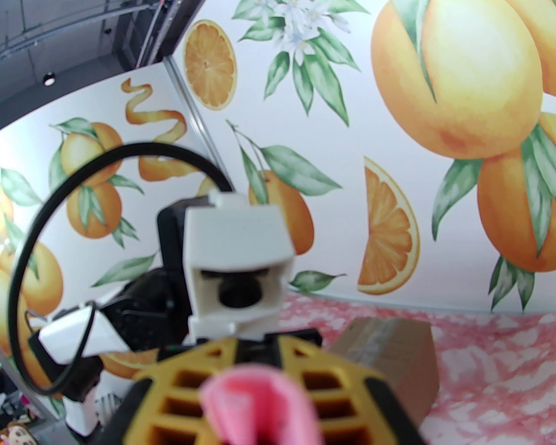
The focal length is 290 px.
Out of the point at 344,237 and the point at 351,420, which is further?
the point at 344,237

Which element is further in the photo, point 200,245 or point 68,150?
point 68,150

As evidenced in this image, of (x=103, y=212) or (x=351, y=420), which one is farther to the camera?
(x=103, y=212)

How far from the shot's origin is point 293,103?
0.614m

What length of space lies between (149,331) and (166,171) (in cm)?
75.5

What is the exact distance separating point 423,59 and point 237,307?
0.447 m

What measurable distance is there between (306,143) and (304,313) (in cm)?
46.4

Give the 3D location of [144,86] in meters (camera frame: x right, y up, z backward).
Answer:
(-0.402, 0.423, -0.875)

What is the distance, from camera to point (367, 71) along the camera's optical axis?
0.440 metres

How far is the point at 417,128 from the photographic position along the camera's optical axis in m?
0.420

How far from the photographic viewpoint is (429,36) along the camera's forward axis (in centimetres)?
31.7

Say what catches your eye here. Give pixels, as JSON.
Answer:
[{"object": "looping black cable", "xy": [52, 208]}]

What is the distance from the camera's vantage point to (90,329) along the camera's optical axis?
22.5 centimetres

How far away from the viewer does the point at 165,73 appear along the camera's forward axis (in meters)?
0.915

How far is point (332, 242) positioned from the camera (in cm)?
72.7

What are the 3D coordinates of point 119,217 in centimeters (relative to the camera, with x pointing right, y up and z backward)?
(-43.2, -2.7, -80.8)

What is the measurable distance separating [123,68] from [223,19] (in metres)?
3.472

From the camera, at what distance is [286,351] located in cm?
7.6
